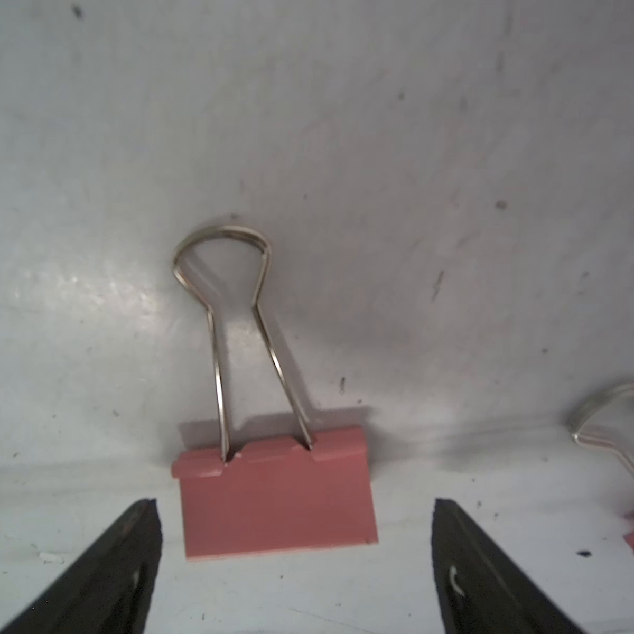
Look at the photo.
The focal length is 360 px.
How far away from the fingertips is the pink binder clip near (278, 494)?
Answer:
Right now, the pink binder clip near (278, 494) is 9 mm from the gripper tips.
